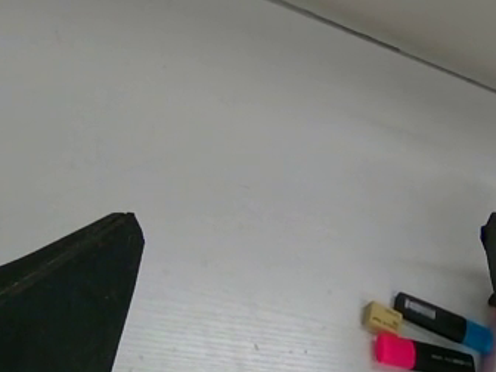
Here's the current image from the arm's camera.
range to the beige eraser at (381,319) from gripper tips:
38.9 cm.
